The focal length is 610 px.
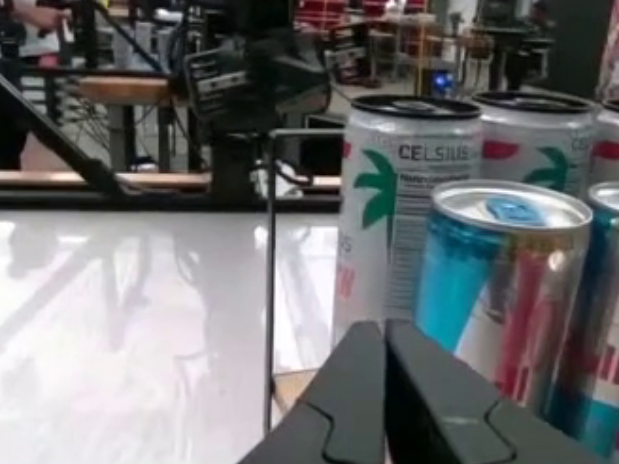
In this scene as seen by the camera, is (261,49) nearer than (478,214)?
No

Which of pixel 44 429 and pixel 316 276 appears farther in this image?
pixel 316 276

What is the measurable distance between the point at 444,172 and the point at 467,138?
0.053 ft

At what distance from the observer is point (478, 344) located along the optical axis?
19.8 centimetres

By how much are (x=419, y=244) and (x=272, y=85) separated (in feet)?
1.113

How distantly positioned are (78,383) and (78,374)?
13 mm

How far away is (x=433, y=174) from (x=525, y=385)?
0.086 metres

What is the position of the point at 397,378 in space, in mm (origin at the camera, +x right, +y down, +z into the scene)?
(13, 22, 89)

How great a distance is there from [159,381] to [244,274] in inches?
7.01

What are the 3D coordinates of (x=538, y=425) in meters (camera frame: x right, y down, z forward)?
(0.027, 0.023, 0.070)

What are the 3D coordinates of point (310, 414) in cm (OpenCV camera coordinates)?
(0.0, 2.2, 7.2)

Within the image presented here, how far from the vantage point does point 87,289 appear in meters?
0.515

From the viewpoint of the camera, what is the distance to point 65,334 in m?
0.445

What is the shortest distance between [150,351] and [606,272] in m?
0.313

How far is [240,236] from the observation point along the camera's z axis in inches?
25.42

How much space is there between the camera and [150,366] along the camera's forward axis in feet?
1.348

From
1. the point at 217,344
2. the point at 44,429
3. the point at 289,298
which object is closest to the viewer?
the point at 44,429

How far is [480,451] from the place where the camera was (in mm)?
65

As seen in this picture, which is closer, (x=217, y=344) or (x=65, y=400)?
(x=65, y=400)

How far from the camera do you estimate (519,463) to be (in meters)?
0.061

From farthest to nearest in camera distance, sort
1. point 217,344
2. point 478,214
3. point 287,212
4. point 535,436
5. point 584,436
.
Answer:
point 287,212 → point 217,344 → point 584,436 → point 478,214 → point 535,436

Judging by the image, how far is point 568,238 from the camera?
0.188 meters

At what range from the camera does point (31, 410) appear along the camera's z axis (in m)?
0.362
